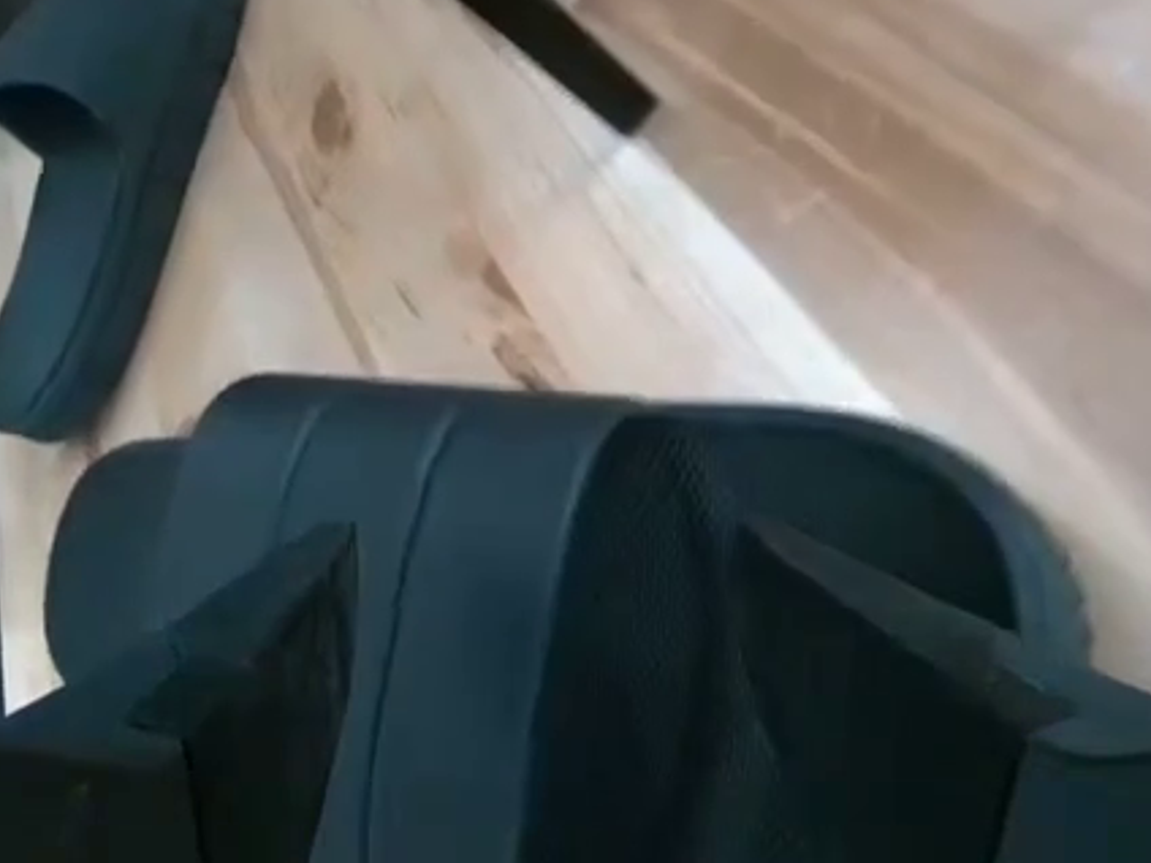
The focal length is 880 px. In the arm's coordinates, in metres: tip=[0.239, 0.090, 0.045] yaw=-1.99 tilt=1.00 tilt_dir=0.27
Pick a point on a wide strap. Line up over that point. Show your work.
Wide strap: at (522, 590)
Where the gripper would land: (663, 576)
Offset right in the picture ≈ -0.013 m
Offset up in the picture ≈ -0.003 m
Picture right, in the arm's axes = (cos(yaw), sin(yaw)) = (cos(-1.99), sin(-1.99)) = (-0.407, -0.913)
Picture up, in the arm's axes = (-sin(yaw), cos(yaw)) = (0.913, -0.407)
Move = offset right · picture right + offset up · picture up = -0.013 · (-0.407, -0.913) + (-0.003) · (0.913, -0.407) = (0.003, 0.013) m
Target = tip + move = (0.239, 0.090) + (0.003, 0.013) = (0.242, 0.103) m
Distance to move = √(0.003² + 0.013²) = 0.013 m
Already lined up (within 0.02 m)? 0.013 < 0.02, so yes
